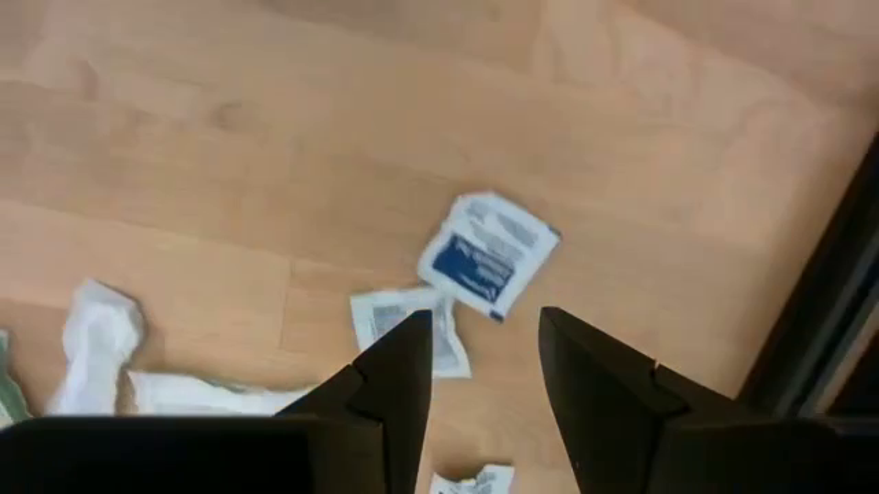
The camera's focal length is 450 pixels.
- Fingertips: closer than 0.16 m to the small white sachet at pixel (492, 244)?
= yep
